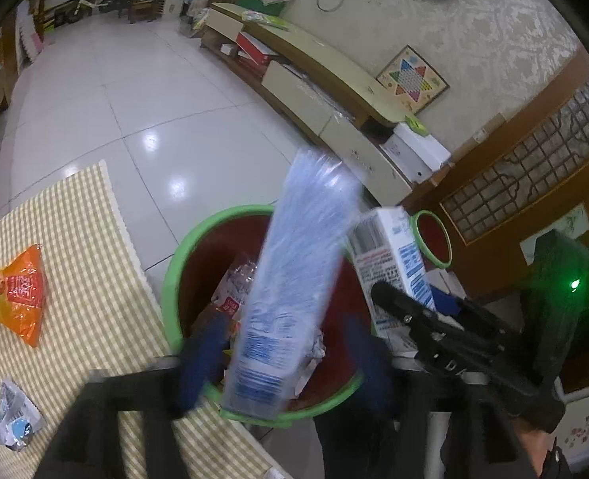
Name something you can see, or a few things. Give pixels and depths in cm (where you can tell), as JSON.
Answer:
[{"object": "blurred blue-white milk carton", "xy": [297, 266]}, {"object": "checked tablecloth", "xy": [88, 266], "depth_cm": 19.5}, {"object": "orange snack wrapper", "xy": [16, 294]}, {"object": "crumpled silver wrapper", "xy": [14, 418]}]

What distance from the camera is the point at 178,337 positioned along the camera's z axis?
0.179m

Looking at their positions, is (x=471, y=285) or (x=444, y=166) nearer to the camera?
(x=444, y=166)

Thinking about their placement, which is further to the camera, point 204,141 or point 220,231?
point 204,141

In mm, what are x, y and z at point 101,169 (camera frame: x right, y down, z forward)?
(-261, -102, 245)

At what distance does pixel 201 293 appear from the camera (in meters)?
0.328

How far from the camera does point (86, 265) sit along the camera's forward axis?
0.194m

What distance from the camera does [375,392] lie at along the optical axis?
7.1 centimetres

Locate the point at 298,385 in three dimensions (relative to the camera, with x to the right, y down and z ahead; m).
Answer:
(0.007, 0.182, 0.266)

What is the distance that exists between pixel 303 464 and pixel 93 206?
857mm

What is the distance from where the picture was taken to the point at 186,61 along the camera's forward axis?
1.192 meters

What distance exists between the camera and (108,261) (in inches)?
8.21

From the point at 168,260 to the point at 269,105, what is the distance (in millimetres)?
1022

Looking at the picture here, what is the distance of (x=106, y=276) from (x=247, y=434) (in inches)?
8.78

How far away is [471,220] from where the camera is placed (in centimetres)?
101.8

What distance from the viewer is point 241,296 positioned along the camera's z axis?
322 mm

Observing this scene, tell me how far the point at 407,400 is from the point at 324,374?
25.1cm

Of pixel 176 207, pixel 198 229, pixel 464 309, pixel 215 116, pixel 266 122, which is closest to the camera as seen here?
pixel 464 309
